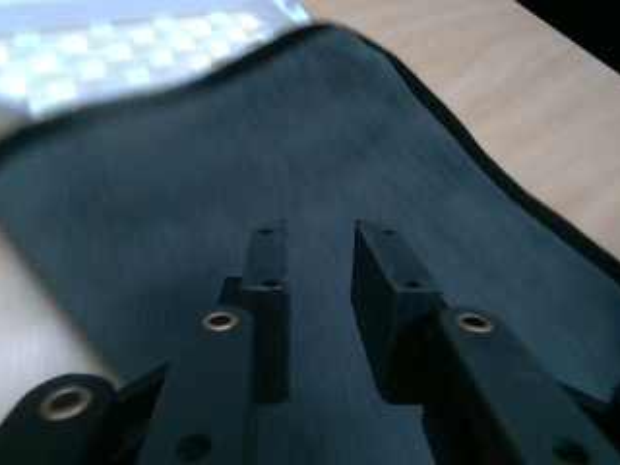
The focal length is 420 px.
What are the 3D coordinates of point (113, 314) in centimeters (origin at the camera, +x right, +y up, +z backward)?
(-5.4, -2.3, -11.2)

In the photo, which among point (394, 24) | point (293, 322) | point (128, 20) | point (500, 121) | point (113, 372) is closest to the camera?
point (113, 372)

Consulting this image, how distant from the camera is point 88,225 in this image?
4.97 inches

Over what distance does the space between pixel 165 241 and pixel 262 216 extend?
1.60 inches

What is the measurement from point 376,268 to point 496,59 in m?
0.304

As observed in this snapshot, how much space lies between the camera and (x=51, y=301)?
0.122 m

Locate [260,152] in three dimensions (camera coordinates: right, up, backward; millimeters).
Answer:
(-21, 34, -177)

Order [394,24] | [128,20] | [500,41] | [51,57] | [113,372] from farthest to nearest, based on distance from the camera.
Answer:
1. [500,41]
2. [394,24]
3. [128,20]
4. [51,57]
5. [113,372]

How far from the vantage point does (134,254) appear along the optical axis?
128mm

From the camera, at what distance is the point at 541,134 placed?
0.916 ft

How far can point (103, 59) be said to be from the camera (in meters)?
0.174

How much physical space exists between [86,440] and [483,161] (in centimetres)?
20.9

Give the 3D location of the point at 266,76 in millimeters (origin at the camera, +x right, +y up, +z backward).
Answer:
(-20, 71, -191)

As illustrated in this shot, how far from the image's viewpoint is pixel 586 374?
170mm

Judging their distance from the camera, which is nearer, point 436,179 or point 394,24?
point 436,179

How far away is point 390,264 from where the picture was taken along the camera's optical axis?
0.274 feet

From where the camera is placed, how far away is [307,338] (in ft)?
0.427

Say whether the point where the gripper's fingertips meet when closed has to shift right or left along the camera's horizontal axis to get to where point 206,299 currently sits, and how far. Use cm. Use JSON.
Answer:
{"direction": "left", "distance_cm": 3.4}

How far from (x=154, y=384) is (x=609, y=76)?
0.445 meters

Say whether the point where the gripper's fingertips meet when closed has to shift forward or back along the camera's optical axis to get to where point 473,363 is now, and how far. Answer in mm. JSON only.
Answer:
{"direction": "back", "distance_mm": 52}

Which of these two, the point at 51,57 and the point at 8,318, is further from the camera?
the point at 51,57

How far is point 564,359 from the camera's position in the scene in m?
0.171

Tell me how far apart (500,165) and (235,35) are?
16.2 cm

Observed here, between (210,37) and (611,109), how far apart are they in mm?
307

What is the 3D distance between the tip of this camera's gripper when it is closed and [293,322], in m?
0.030

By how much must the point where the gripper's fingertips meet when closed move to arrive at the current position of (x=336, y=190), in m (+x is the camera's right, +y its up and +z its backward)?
(0.009, 0.024, -0.068)

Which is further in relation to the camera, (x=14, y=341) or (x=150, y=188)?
(x=150, y=188)
